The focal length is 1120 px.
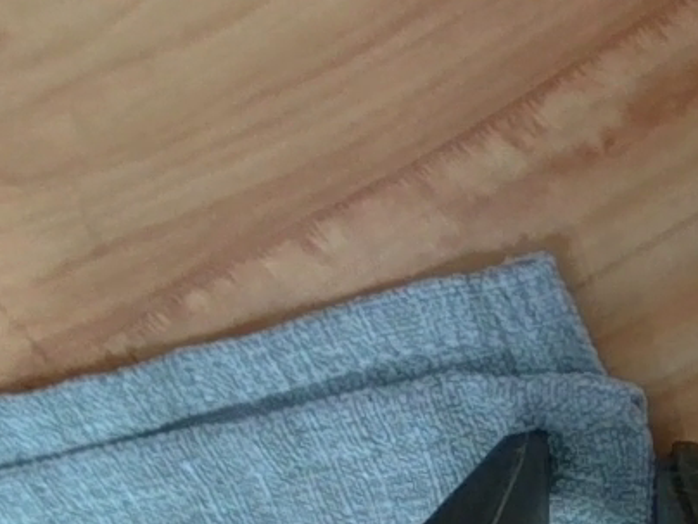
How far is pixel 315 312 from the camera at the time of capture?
15.4cm

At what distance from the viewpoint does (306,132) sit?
0.483ft

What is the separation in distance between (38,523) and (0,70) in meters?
0.07

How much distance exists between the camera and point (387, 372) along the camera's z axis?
0.15 m

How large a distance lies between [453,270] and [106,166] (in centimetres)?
4.7

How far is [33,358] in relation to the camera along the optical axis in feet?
0.56

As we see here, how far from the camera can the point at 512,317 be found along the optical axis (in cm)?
14.2

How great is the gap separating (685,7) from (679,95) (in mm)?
10

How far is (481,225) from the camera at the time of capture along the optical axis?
0.14 meters

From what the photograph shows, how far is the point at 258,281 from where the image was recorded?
0.15 m

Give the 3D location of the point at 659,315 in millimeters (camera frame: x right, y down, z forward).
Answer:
(40, 7, 139)

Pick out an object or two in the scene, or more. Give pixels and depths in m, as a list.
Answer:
- napkin [170,490]: 0.167 m

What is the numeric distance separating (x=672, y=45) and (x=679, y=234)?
0.02m

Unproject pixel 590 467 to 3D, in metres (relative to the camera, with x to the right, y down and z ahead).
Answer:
(0.032, 0.027, 0.145)

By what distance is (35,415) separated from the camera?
0.17 meters

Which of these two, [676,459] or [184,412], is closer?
[676,459]

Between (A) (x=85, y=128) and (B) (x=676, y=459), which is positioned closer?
(B) (x=676, y=459)
